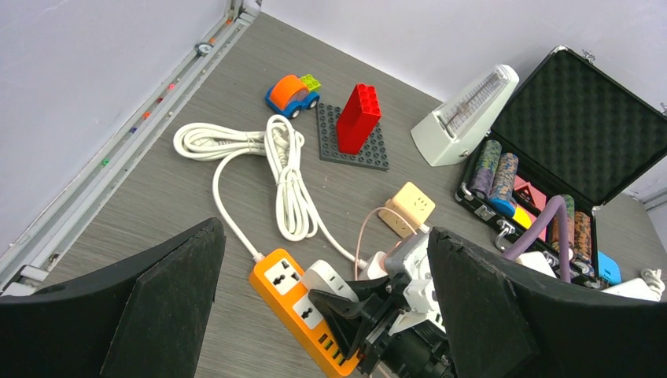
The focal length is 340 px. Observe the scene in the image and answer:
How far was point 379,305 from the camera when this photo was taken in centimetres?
29.4

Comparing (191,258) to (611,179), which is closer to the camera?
(191,258)

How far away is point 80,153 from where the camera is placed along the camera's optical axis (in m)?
0.443

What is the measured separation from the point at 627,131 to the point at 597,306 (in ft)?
2.726

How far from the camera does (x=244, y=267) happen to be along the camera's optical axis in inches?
16.48

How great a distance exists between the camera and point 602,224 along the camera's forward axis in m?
0.779

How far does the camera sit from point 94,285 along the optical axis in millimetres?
75

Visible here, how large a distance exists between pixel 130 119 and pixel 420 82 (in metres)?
0.616

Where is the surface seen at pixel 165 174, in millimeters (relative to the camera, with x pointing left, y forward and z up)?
(221, 446, 20)

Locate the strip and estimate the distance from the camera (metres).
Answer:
[285, 290], 0.391 metres

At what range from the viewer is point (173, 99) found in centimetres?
54.4

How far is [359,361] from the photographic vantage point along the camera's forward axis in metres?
0.373

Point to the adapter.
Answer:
(338, 276)

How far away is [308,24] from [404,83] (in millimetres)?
256

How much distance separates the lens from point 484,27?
69.5 centimetres

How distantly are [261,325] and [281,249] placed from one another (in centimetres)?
8.9

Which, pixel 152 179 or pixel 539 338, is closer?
pixel 539 338

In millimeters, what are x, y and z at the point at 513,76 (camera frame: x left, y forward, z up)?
(-292, 547, 183)

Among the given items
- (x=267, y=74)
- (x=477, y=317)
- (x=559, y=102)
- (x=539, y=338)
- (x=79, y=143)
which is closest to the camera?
(x=539, y=338)
